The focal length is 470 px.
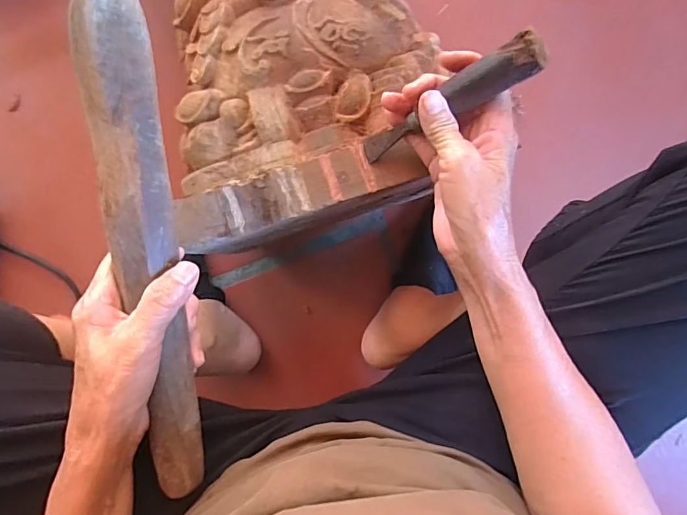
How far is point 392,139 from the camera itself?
13.95 inches

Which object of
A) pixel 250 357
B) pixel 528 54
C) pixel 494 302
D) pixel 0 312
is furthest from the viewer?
pixel 250 357

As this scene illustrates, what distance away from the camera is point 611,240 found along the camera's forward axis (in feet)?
0.987

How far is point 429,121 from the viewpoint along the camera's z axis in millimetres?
307

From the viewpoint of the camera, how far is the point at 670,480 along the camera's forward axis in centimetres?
64.4

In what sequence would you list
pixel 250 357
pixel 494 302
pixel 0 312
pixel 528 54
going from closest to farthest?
pixel 528 54, pixel 494 302, pixel 0 312, pixel 250 357

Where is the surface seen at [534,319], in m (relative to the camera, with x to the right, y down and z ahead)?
(0.125, 0.040, 0.299)

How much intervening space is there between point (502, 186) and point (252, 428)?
0.280 metres

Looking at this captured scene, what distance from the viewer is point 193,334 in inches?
13.72

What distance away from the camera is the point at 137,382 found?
29.7 centimetres

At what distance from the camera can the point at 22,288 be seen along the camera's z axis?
60.2cm

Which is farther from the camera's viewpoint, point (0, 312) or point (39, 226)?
point (39, 226)

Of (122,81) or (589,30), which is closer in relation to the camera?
(122,81)

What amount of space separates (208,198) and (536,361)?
0.272 m

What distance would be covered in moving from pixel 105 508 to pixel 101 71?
0.893 feet

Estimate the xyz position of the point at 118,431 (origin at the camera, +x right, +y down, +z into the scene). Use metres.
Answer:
(-0.137, 0.106, 0.296)

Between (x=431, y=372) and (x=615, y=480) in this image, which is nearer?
(x=615, y=480)

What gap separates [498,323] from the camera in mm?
307

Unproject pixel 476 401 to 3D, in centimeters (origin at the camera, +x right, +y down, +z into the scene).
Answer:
(10.4, 11.2, 36.1)

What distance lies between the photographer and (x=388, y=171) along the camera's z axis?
1.230 ft

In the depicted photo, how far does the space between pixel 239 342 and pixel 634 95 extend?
0.590 meters

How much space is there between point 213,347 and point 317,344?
137mm

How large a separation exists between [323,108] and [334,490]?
11.10 inches
